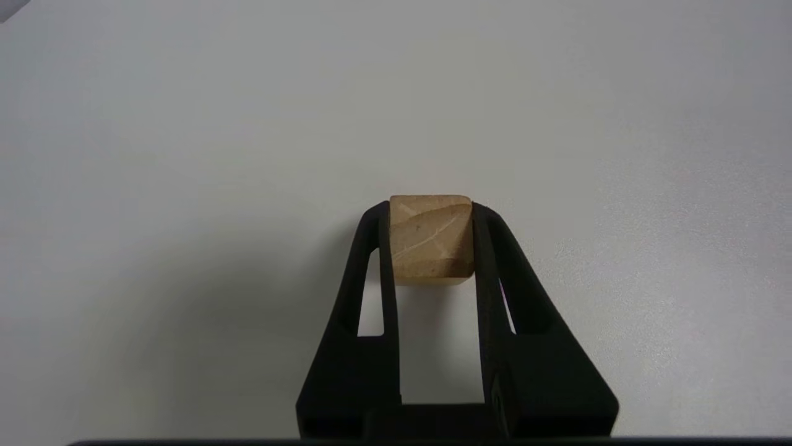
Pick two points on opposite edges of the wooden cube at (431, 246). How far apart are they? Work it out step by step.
Physical size ≈ 2.6 cm
Endpoints: (430, 195), (432, 283)
Size in pixels = √((432 − 430)² + (283 − 195)²) = 88 px
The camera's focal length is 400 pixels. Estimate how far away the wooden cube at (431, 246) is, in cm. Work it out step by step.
Depth = focal length × physical size ÷ size in pixels = 400 × 2.6 ÷ 88 = 11.8 cm
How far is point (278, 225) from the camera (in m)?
0.159
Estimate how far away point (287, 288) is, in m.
0.152
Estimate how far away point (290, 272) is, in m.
0.153
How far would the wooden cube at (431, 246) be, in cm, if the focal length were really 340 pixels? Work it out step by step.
Depth = focal length × physical size ÷ size in pixels = 340 × 2.6 ÷ 88 = 10.0 cm
